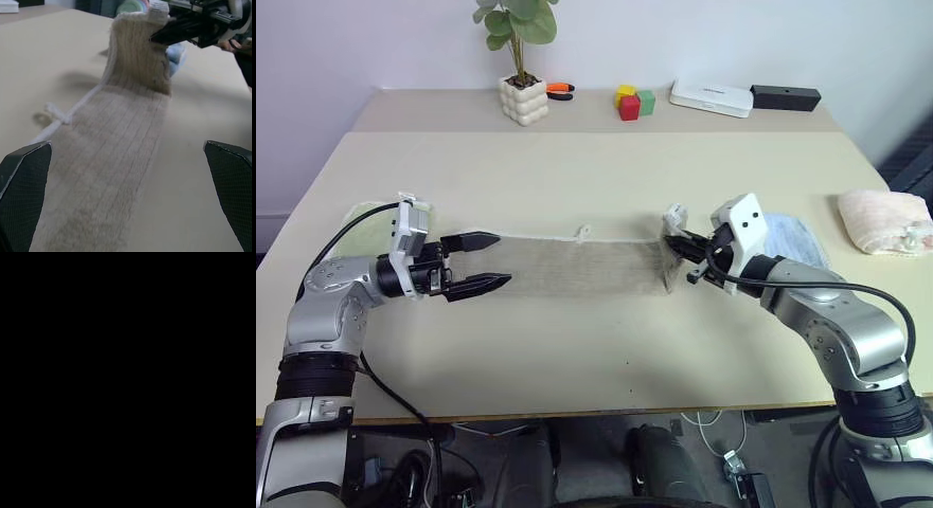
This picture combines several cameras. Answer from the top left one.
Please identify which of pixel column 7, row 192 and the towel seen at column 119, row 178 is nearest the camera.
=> Going with pixel column 7, row 192.
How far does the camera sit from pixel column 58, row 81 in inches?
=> It's 12.7 inches away.
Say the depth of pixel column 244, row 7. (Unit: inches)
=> Close to 12.2 inches.
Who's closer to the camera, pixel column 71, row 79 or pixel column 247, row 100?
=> Pixel column 71, row 79, I think.
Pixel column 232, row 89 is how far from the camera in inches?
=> Estimated at 18.1 inches.
